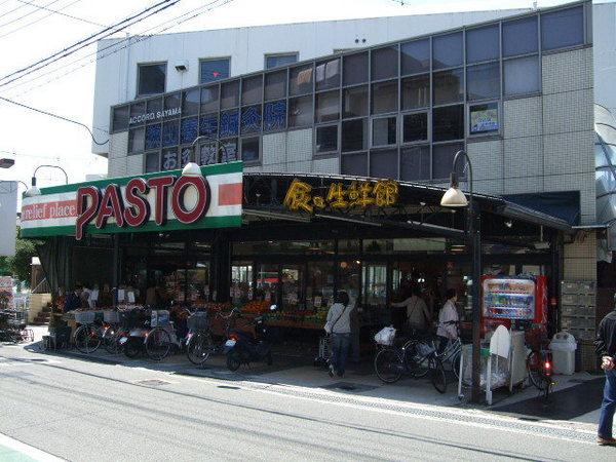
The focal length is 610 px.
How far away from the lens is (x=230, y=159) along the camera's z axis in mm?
21078

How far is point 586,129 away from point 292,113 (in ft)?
29.4

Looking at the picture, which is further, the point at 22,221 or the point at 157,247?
the point at 157,247

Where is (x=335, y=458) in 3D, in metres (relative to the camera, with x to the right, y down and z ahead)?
(0.31, 2.56, 6.92)

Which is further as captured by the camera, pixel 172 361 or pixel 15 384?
pixel 172 361

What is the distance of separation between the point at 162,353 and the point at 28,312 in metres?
13.1

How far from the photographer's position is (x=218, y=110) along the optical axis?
71.0 feet

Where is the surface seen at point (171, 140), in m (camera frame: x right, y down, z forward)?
(-5.07, -3.39, 22.89)

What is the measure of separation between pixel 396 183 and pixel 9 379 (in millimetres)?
8469

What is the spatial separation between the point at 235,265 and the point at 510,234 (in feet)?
32.6

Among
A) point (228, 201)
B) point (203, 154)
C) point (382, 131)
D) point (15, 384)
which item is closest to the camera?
point (15, 384)

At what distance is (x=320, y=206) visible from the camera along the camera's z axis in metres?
12.9

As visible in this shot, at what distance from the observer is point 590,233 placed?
567 inches

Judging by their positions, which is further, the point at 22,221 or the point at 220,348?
the point at 22,221

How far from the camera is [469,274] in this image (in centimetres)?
1645

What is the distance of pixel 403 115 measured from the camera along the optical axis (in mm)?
17516

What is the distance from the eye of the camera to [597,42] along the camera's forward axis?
22.6m

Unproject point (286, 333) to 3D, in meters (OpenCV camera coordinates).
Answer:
(-0.64, 3.11, 18.69)

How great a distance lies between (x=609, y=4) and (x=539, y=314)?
50.9 feet

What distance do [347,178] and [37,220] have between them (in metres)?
12.1

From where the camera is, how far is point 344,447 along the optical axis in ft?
24.5

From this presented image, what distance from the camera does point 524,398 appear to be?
11266 millimetres

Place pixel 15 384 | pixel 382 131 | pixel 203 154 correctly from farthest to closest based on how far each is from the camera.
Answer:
pixel 203 154
pixel 382 131
pixel 15 384
